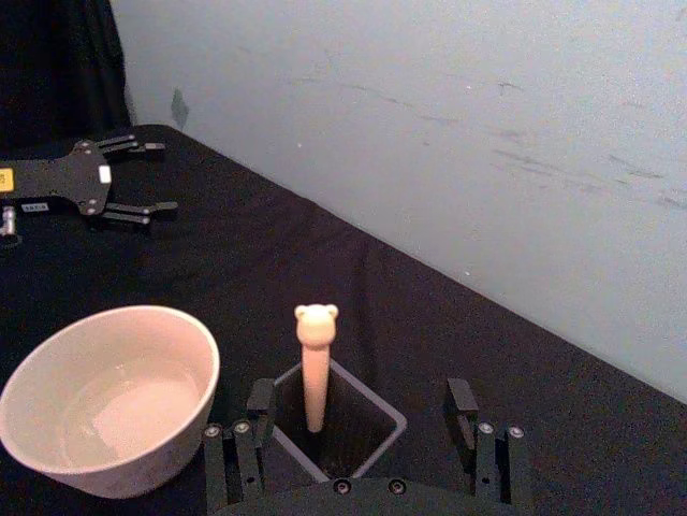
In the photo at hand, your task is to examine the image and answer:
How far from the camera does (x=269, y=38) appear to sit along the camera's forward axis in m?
0.566

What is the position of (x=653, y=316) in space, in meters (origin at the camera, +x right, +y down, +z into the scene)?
(0.280, 0.052, 0.375)

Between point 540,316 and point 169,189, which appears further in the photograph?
point 169,189

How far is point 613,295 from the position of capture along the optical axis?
0.391 metres

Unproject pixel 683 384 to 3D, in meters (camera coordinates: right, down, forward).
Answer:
(0.312, 0.115, 0.382)

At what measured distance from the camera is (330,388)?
0.236 m

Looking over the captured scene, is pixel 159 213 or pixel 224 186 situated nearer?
pixel 159 213

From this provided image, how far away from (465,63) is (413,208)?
171mm

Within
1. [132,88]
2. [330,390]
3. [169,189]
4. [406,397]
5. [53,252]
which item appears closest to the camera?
[330,390]

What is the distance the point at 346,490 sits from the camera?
0.100 meters

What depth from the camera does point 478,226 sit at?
46.2 centimetres

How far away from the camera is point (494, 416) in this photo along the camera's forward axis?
0.353 metres

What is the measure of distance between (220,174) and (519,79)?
47.6 centimetres

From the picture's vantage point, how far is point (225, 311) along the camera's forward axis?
1.420 feet

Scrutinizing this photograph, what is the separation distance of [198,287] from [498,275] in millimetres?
332

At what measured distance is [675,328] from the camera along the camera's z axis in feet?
1.202

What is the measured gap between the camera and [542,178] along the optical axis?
15.49 inches

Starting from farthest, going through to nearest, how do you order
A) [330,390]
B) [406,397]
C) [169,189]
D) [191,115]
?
[191,115] > [169,189] > [406,397] > [330,390]

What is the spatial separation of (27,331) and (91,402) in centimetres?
13.5

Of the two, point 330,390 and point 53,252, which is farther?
point 53,252

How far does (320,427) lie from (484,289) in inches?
12.01

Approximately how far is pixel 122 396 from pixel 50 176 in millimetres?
195

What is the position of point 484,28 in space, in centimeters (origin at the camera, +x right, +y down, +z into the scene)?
(12.8, -20.5, 37.4)
